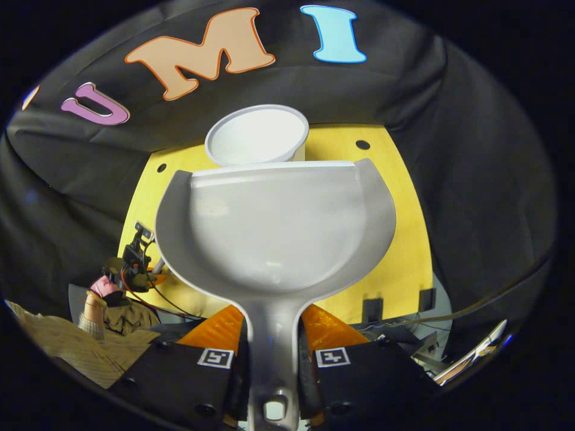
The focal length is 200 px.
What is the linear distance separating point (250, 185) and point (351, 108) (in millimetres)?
592

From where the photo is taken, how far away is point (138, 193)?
661 millimetres

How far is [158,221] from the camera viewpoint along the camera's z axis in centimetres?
13.1

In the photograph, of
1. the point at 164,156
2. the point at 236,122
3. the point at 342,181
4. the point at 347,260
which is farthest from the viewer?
the point at 164,156

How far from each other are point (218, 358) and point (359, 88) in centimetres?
68.7

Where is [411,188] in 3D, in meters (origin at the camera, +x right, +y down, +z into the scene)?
(0.398, -0.100, 0.514)

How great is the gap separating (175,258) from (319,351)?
0.396ft

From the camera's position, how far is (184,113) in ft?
1.615

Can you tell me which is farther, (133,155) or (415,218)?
(133,155)

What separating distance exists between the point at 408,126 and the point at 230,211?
2.671 feet

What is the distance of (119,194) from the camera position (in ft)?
2.374

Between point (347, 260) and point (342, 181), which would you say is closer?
point (347, 260)

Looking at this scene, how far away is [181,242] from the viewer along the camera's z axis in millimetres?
144

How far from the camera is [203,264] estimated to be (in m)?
0.144

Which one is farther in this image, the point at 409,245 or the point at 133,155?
the point at 133,155

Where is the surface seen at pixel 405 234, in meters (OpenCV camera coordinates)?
(0.329, 0.056, 0.457)

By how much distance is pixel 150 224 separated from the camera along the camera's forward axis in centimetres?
57.7

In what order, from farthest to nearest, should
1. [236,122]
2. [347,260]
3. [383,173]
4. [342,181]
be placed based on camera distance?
[383,173], [236,122], [342,181], [347,260]

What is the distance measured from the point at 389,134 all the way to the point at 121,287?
1.016 meters

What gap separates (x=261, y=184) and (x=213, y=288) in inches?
4.46

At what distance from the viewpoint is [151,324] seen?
593mm

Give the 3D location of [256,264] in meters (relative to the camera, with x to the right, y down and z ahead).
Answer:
(-0.024, 0.045, 0.148)

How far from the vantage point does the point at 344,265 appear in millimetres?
144
